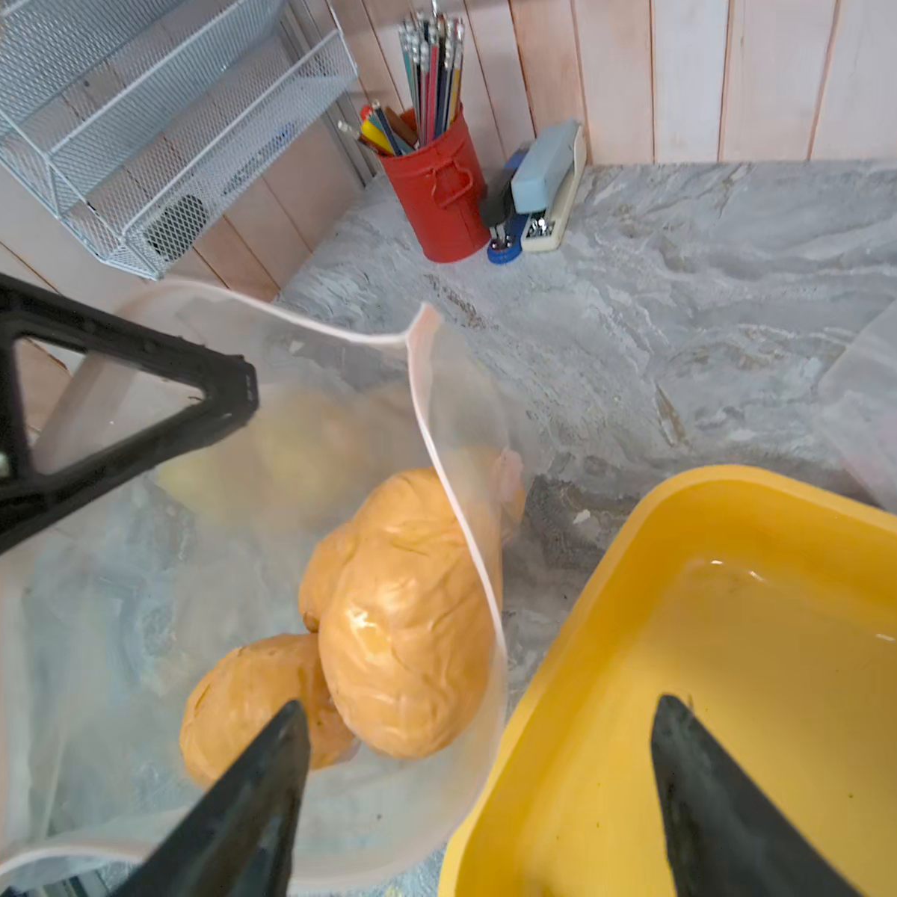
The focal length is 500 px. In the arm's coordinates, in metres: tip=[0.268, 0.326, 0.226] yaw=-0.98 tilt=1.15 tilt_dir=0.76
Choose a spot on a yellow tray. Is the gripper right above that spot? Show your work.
Yellow tray: pixel (834, 630)
Spot straight below the gripper: (629, 807)
Offset right in the picture ≈ 0.116 m
Offset up in the picture ≈ 0.070 m
Picture right, in the arm's axes = (cos(yaw), sin(yaw)) = (cos(-0.98), sin(-0.98)) = (0.557, -0.830)
Picture up, in the arm's axes = (-sin(yaw), cos(yaw)) = (0.830, 0.557)
Move = offset right × picture right + offset up × picture up = 0.116 × (0.557, -0.830) + 0.070 × (0.830, 0.557) = (0.123, -0.057) m
Goal = tip + move = (0.268, 0.326) + (0.123, -0.057) = (0.391, 0.269) m
Distance to move = √(0.123² + (-0.057)²) = 0.136 m
Lined up (within 0.02 m)? 0.136 ≥ 0.02, so no
